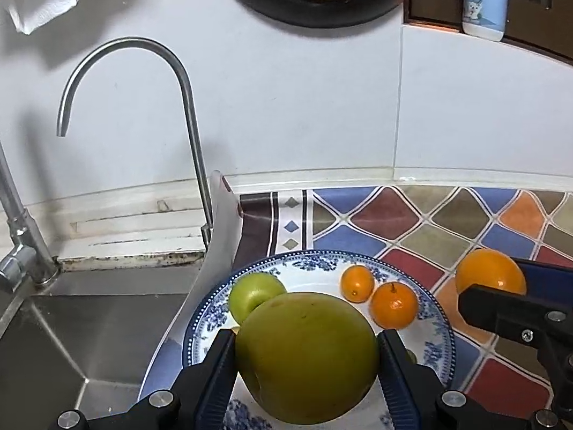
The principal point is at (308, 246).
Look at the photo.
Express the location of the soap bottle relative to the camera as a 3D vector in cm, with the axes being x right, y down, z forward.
(21.9, -30.0, 30.6)
